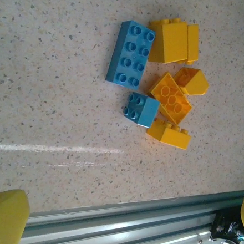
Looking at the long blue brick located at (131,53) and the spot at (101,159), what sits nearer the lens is the long blue brick located at (131,53).
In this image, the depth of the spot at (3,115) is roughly 201 millimeters.
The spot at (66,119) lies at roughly 229 millimeters from the camera.
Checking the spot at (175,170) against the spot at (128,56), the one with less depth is the spot at (128,56).
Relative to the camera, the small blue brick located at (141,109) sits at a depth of 232 millimeters.
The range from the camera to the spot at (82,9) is 205 millimeters.
